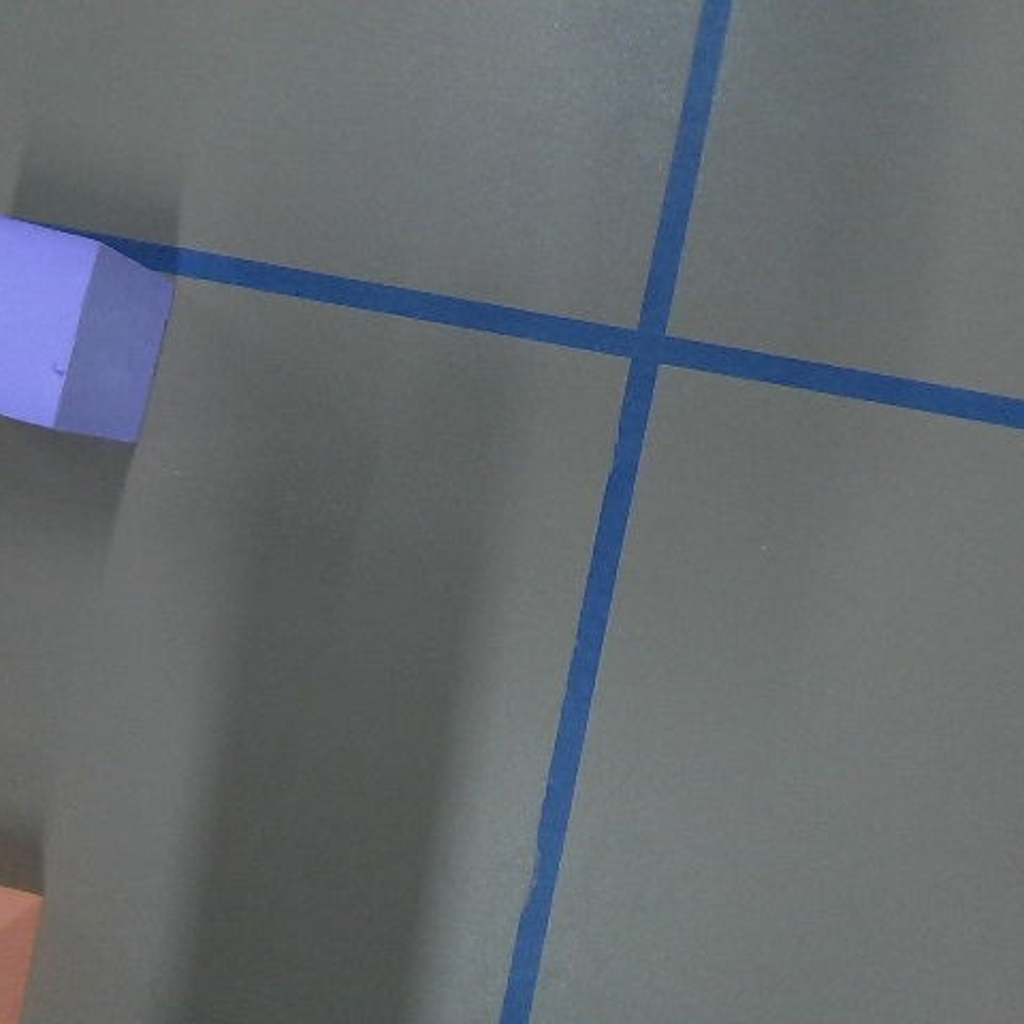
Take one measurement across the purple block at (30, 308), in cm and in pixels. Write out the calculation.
Physical span ≈ 5.9 cm
Edges: (3, 415), (51, 231)
Span in the image = √((51 − 3)² + (415 − 231)²) = 190 px
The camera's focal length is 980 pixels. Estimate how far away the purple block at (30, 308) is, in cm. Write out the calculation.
Distance = focal length × physical span / span in the image = 980 × 5.9 / 190 = 30.4 cm
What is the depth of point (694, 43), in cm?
35.5
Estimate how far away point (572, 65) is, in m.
0.357
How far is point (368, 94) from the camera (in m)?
0.361
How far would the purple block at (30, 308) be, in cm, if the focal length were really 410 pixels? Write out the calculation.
Distance = focal length × physical span / span in the image = 410 × 5.9 / 190 = 12.7 cm
